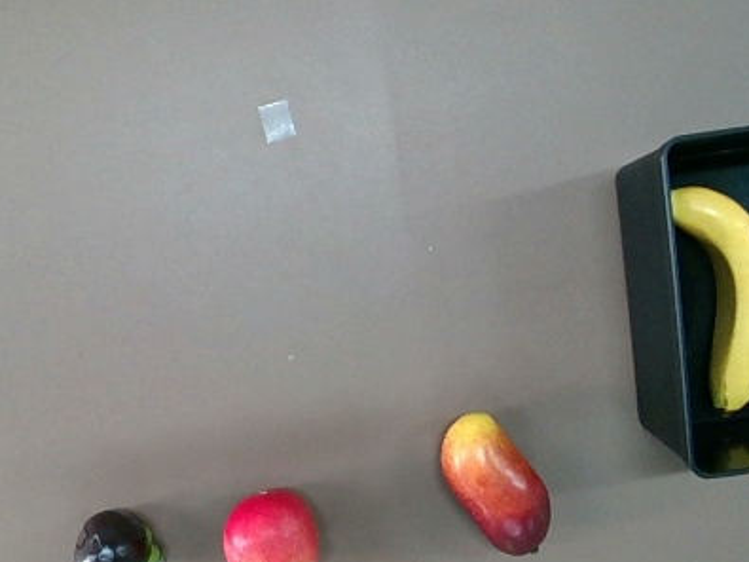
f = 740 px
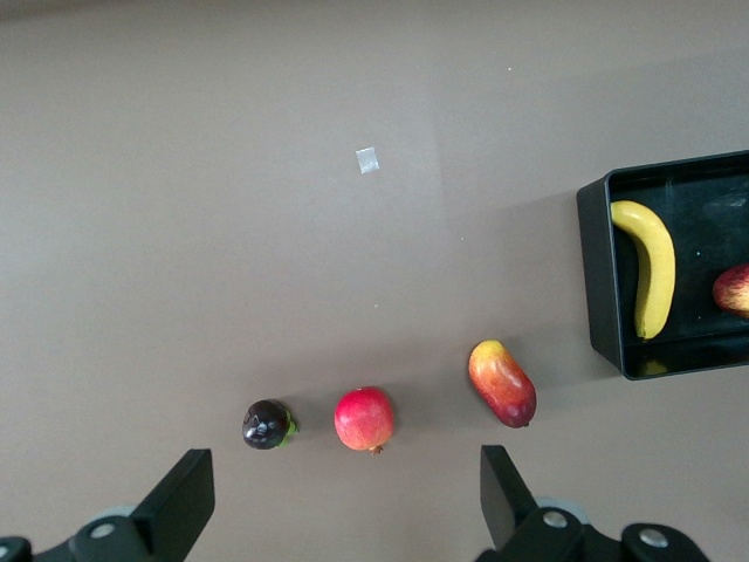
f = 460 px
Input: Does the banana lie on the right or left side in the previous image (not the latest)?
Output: right
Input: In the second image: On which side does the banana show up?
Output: right
